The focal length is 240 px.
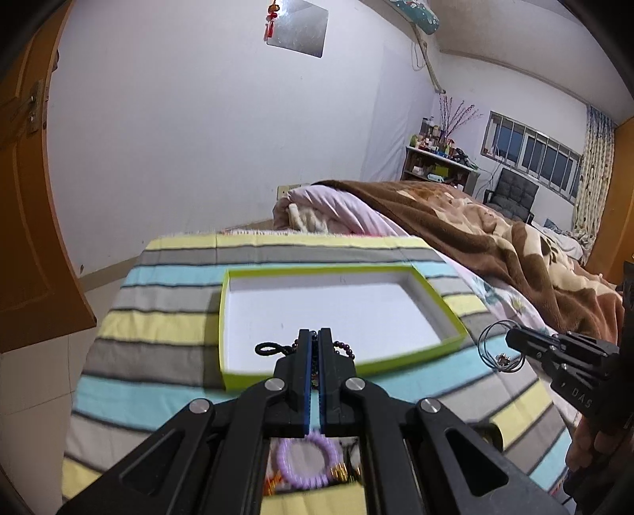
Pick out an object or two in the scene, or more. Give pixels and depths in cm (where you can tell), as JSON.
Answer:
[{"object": "shallow lime-green box", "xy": [420, 355], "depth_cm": 23.3}, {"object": "dark beaded bracelet", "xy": [345, 348]}, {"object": "brown blanket", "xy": [495, 246], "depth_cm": 65.0}, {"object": "hoops", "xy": [495, 349]}, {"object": "purple coil bracelet", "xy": [308, 462]}]

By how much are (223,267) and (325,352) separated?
28.9 cm

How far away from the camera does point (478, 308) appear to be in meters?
0.342

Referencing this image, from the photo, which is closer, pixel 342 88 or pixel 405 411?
pixel 405 411

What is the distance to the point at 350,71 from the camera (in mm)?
1241

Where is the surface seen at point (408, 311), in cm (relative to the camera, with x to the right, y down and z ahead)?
(13.5, 5.6, 32.2)

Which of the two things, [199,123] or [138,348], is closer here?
[138,348]

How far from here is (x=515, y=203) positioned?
1673 millimetres

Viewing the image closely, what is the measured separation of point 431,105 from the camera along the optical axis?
201.9cm

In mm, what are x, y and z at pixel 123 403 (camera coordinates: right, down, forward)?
(-178, 124, 151)

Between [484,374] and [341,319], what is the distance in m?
0.207

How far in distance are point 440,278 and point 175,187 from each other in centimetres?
119.4

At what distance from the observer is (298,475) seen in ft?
0.464

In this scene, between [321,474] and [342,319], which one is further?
[342,319]

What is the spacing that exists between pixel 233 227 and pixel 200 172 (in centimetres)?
40.9

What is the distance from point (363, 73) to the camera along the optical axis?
4.309 feet

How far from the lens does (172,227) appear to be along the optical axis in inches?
44.37

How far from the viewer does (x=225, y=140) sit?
106.4cm
